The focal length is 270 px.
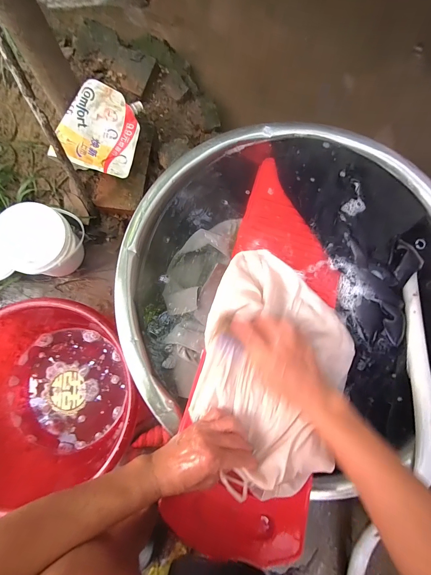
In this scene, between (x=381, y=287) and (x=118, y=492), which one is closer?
(x=118, y=492)

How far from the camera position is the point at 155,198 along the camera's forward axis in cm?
50.4

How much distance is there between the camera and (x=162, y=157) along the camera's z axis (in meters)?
0.645

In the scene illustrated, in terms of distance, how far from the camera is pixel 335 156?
0.533 meters

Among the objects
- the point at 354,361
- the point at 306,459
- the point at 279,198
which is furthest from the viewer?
the point at 279,198

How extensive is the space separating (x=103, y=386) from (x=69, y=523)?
0.321 meters

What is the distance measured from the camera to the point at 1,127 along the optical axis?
0.680 metres

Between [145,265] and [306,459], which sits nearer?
[306,459]

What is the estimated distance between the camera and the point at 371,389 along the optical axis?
1.518ft

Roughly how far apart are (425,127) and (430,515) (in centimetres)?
92.5

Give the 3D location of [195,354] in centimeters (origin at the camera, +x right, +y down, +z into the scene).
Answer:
(-3.5, 11.6, 47.1)

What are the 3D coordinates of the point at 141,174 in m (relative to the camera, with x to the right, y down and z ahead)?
(-0.173, -0.264, 0.632)

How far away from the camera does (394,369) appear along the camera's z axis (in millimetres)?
470

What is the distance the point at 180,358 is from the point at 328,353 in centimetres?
24.3

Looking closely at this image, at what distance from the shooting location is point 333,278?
19.45 inches

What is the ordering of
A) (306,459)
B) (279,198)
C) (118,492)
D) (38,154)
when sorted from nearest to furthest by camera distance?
(118,492)
(306,459)
(279,198)
(38,154)

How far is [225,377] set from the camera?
1.330 feet

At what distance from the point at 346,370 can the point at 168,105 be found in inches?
29.72

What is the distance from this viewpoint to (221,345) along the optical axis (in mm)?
432

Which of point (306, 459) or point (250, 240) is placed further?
point (250, 240)

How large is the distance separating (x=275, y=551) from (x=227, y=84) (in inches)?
44.81

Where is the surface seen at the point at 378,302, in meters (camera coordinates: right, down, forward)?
(0.286, 0.025, 0.476)

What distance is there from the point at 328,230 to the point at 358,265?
83 millimetres
